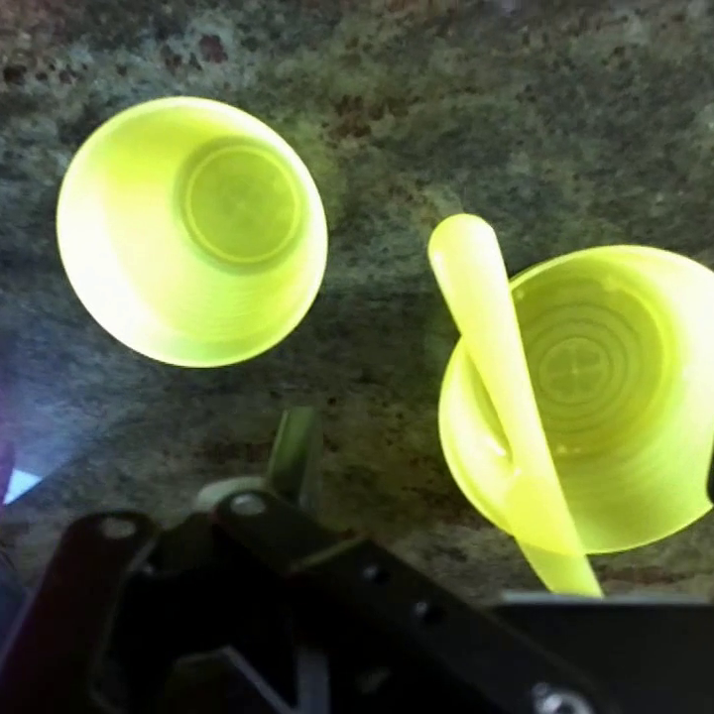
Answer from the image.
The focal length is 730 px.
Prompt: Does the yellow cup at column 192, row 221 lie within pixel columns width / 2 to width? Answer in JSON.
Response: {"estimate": "no"}

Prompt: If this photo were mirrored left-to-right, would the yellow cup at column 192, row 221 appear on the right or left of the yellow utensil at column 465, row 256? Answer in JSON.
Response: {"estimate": "right"}

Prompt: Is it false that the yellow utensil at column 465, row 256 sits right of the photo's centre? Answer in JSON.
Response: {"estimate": "no"}

